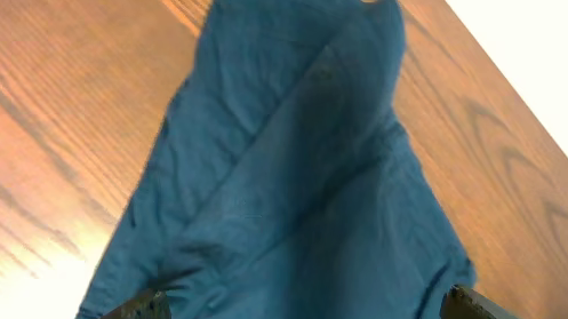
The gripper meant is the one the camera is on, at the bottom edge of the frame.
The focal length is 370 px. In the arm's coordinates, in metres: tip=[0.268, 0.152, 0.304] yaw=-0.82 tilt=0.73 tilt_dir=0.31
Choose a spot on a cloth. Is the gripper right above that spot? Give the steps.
Cloth: at (285, 226)
Spot straight below the gripper: (199, 259)
Gap right in the picture ≈ 0.077 m
Gap up in the picture ≈ 0.033 m
Picture right, in the arm's axes = (cos(yaw), sin(yaw)) = (cos(-0.82), sin(-0.82)) = (0.682, -0.731)
Picture up, in the arm's axes = (-sin(yaw), cos(yaw)) = (0.731, 0.682)
Move = gap right × picture right + gap up × picture up = 0.077 × (0.682, -0.731) + 0.033 × (0.731, 0.682) = (0.077, -0.034) m
New position = tip + move = (0.268, 0.152) + (0.077, -0.034) = (0.345, 0.118) m
Length of the move = √(0.077² + (-0.034)²) = 0.084 m
Lined up (within 0.02 m)? 0.084 ≥ 0.02, so no
